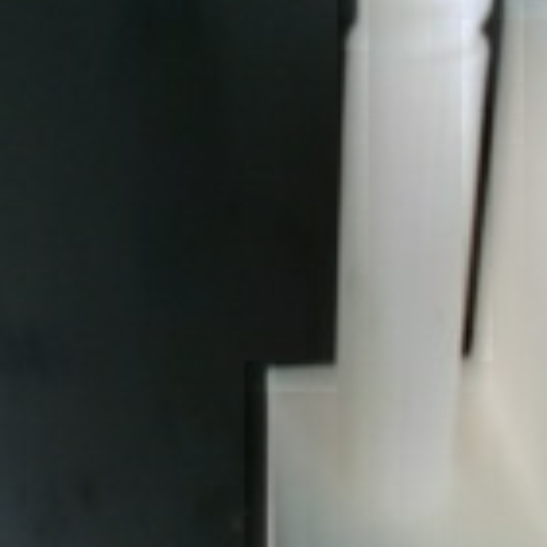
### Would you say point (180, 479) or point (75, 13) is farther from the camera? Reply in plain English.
Of the two, point (180, 479) and point (75, 13), the farther is point (180, 479).

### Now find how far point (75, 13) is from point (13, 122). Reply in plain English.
Between point (13, 122) and point (75, 13), the distance is 19 mm.

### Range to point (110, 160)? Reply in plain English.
From where the picture was taken, point (110, 160) is about 126 mm away.

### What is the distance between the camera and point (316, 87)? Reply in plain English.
The photo places point (316, 87) at a depth of 125 mm.

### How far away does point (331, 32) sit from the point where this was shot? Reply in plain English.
Looking through the camera, point (331, 32) is about 123 mm away.

